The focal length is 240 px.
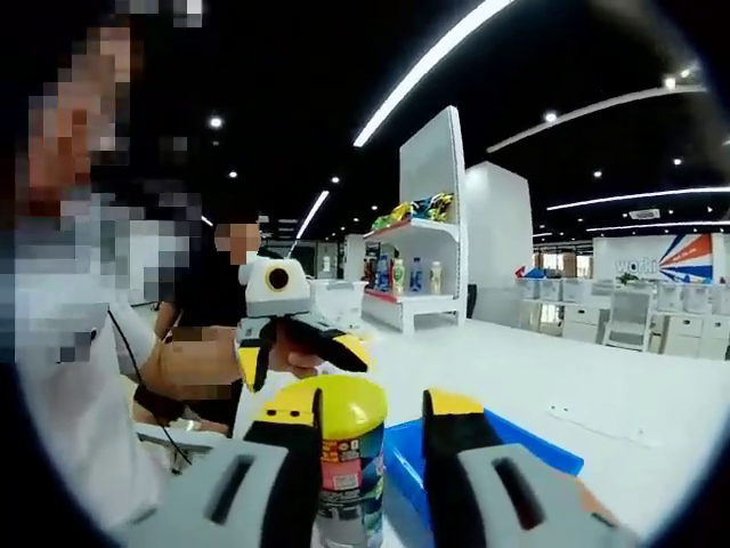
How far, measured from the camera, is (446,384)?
55.6 centimetres

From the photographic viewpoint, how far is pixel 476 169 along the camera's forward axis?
9.206 ft

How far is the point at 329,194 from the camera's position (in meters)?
4.781

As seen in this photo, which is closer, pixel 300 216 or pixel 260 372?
pixel 260 372

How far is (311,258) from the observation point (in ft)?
18.761

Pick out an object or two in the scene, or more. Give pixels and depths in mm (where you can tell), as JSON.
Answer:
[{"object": "can", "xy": [348, 451], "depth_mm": 106}, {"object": "white table", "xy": [570, 383], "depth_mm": 432}, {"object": "blue box", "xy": [508, 440]}]

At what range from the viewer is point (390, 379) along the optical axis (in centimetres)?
59.9

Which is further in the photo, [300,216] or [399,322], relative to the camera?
[300,216]

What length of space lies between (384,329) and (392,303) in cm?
14.3

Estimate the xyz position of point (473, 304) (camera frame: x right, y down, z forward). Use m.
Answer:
(0.867, 0.262, 2.034)

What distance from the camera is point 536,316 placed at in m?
2.318

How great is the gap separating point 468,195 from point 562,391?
2.966 metres

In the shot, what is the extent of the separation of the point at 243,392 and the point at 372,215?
5.482 metres

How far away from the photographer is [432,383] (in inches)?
22.47

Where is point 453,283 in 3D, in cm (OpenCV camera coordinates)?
(40.5, 4.6, 124.0)

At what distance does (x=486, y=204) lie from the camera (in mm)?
2699

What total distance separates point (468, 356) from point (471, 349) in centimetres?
7.3

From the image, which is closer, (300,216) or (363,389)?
(363,389)
